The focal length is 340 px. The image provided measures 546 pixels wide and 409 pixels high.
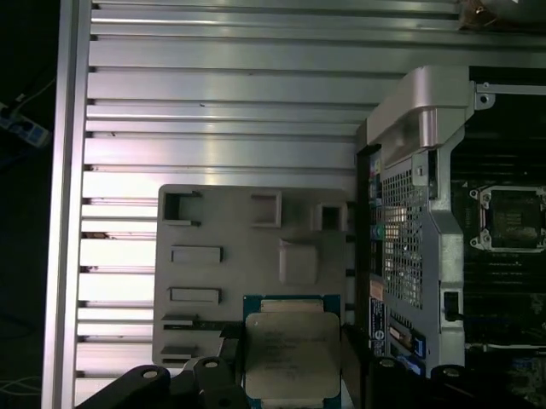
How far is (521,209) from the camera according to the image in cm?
38.1

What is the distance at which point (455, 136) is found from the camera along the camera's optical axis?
9.74 inches

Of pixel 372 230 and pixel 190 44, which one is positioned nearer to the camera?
pixel 372 230

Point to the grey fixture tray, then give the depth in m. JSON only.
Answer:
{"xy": [230, 255], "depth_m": 0.386}

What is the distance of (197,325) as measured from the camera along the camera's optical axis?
0.377 meters

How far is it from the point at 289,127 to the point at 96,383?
0.371 meters

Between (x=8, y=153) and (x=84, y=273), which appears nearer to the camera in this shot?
(x=84, y=273)

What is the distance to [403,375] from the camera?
104 mm

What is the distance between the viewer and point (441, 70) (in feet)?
0.769

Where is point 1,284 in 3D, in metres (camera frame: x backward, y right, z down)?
(-1.176, -0.958, 0.267)

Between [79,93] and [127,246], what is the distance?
7.58 inches

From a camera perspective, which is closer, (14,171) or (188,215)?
(188,215)

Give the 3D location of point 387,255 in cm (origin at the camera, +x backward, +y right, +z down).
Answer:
(-32.7, 11.2, 4.5)

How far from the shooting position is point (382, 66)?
0.409 meters

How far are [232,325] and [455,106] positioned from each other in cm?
21.0

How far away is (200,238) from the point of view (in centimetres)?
38.7

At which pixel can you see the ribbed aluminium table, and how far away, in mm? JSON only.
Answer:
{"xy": [213, 111], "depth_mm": 403}

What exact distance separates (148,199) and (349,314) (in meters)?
0.270

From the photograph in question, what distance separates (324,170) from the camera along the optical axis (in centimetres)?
40.1
